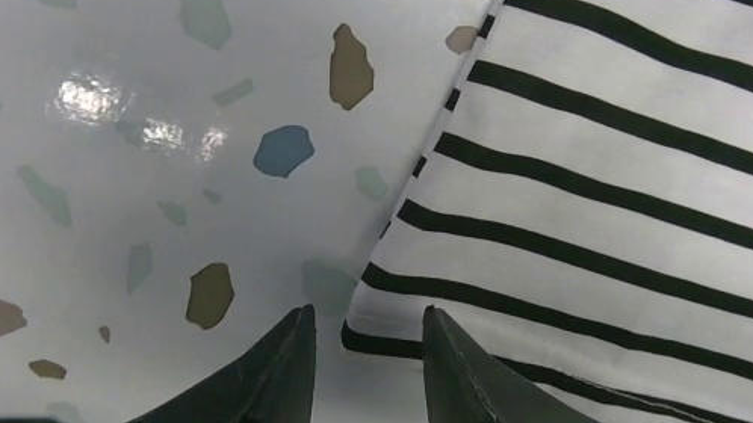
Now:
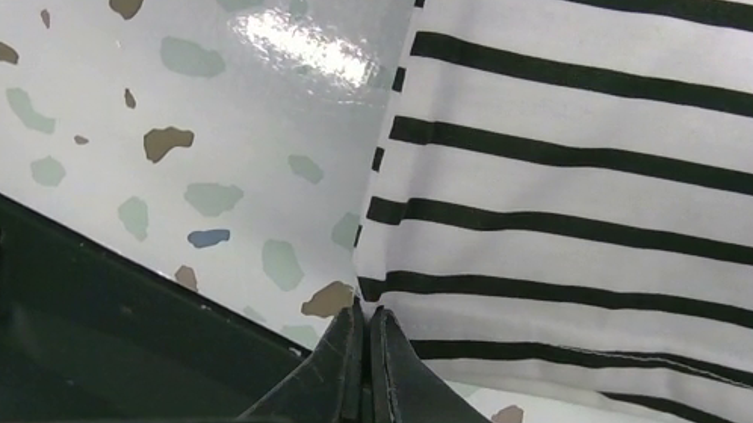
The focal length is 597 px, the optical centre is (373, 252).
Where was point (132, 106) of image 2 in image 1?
hidden
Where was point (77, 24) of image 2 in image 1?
[146, 337]
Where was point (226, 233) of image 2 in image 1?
out of view
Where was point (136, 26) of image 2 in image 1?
[219, 335]
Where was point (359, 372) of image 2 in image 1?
on the gripper
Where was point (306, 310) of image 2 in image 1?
out of view
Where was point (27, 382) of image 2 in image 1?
out of view
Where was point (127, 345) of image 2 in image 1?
out of view
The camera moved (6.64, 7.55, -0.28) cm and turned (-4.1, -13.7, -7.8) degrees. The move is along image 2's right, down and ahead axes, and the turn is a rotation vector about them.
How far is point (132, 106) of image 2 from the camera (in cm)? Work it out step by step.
In image 1: hidden, so can't triangulate
Estimated depth ~ 18.8 cm
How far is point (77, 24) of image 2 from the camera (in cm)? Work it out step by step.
In image 1: (146, 337)
Lens distortion: small
With the camera's turn undone = (146, 337) rotated by (4.1, 13.7, 7.8) degrees = (293, 270)
Shift in y = 270 - 24 = 246 px
Pixels from centre = 270 - 252 = 18 px
Depth = (focal length * move down - pixels from centre * move ahead) / shift = (597 * 7.55 - 18 * (-0.28)) / 246 = (4507.35 - (-5.04)) / 246 = 4512.39 / 246 = 18.3 cm
